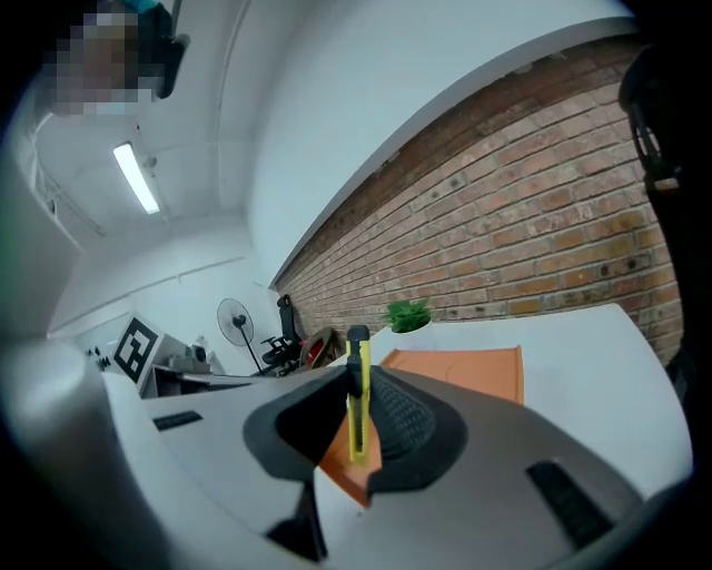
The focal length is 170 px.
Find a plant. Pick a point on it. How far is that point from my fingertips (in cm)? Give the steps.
Where the fingertips would meet: pixel (347, 363), depth ≈ 10.7 cm
Plant: pixel (406, 315), depth ≈ 38.4 cm
Forward = object depth − fingertip depth = 38.4 − 10.7 = 27.7 cm
Right of the fingertips ≈ 12.1 cm
Down from the fingertips ≈ 2.0 cm
Total distance = √(forward² + right² + down²) = √(27.7² + 12.1² + 2.0²) = 30.3 cm
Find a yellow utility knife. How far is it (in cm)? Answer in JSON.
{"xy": [357, 337], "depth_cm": 12.2}
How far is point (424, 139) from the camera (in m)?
0.50
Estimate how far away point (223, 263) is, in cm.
251.9
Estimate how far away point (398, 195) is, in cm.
67.7
